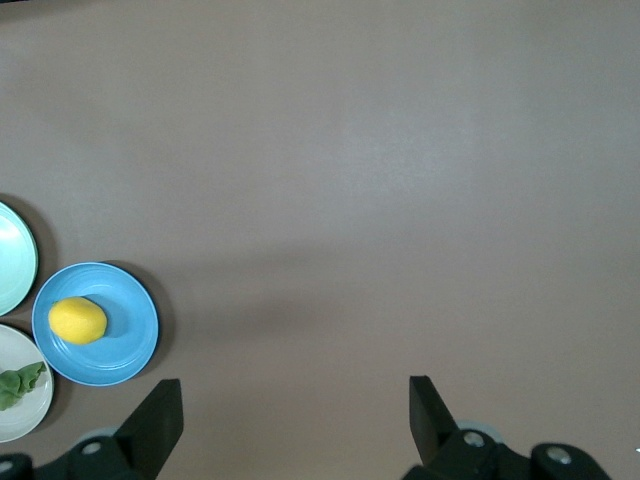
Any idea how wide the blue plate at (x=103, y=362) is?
Just about 18.9 centimeters.
